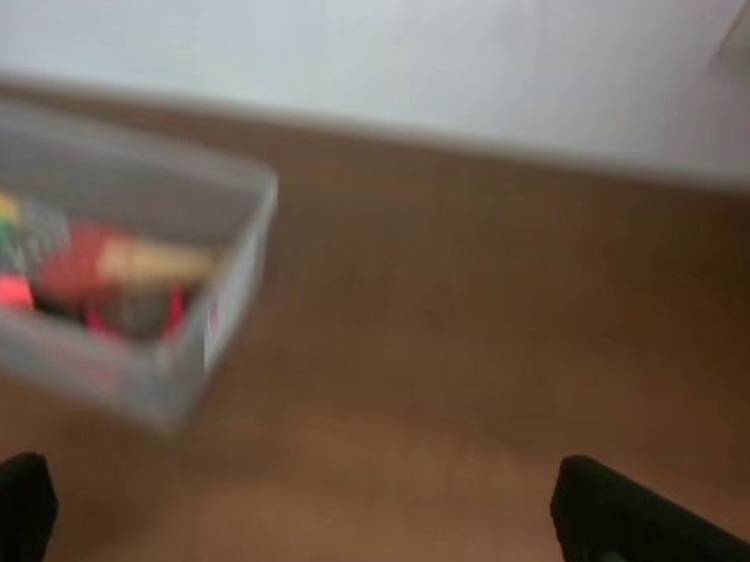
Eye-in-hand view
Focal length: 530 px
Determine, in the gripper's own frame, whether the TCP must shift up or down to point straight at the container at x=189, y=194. down
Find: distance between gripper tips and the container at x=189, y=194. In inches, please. 15.1 inches
